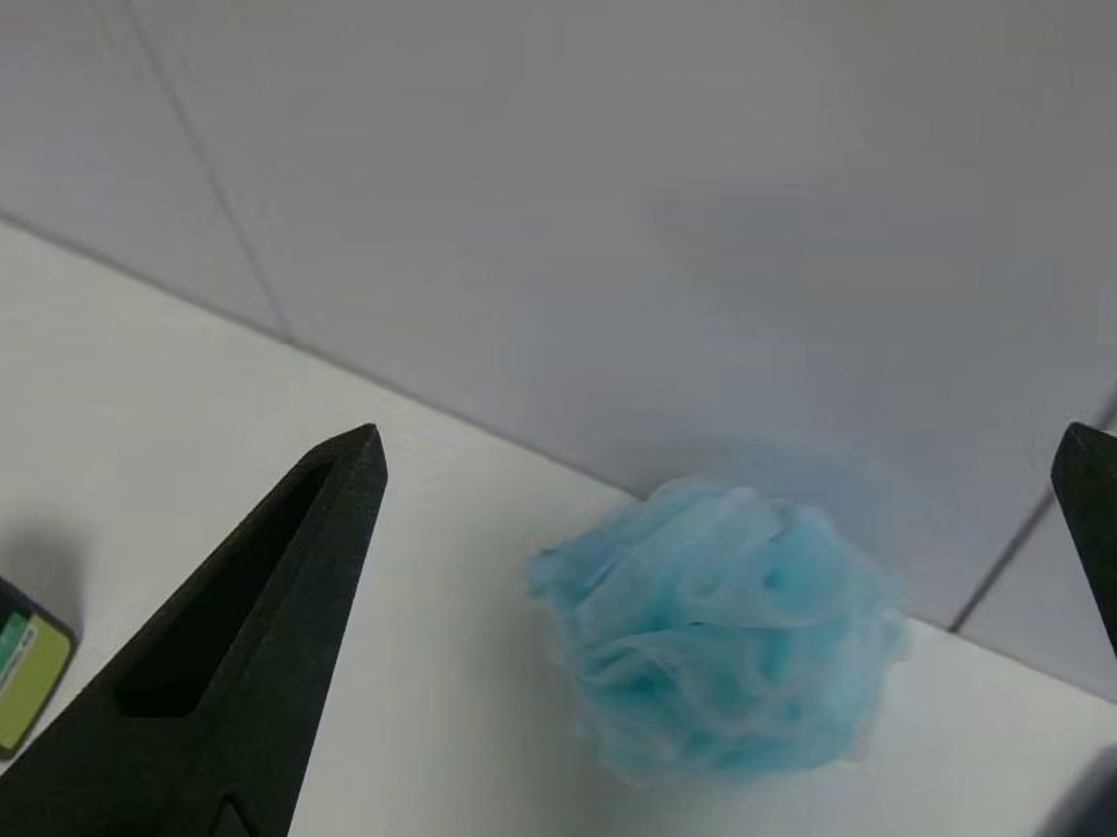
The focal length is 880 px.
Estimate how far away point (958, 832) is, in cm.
39.5
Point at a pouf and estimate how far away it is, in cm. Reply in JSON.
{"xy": [719, 626], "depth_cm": 35.0}
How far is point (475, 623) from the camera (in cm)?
45.1
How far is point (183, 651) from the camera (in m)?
0.086
